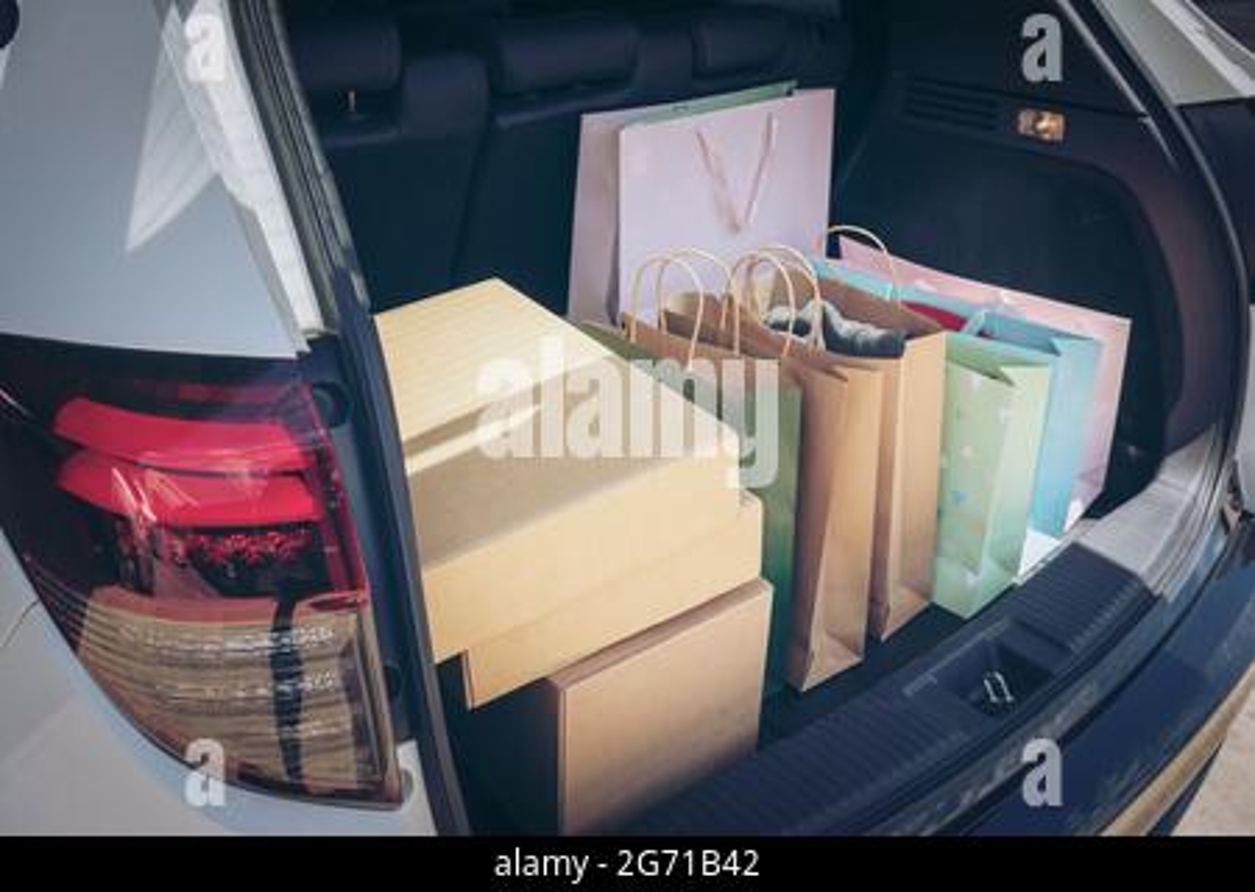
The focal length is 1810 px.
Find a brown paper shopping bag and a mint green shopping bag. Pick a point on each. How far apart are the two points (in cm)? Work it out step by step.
Brown paper shopping bag: at (824, 486), depth ≈ 174.9 cm
Mint green shopping bag: at (985, 469), depth ≈ 184.2 cm
Offset in the image plane ≈ 17.5 cm
Depth offset = 184.2 - 174.9 = 9.3 cm
Straight-line distance = √(offset in the image plane² + depth offset²) = √(17.5² + 9.3²) = 19.8 cm
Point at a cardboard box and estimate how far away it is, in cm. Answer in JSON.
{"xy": [539, 486], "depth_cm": 153.4}
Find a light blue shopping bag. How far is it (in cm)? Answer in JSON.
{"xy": [1033, 347], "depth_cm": 190.4}
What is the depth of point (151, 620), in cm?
128.1
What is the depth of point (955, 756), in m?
1.529
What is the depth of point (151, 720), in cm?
129.4
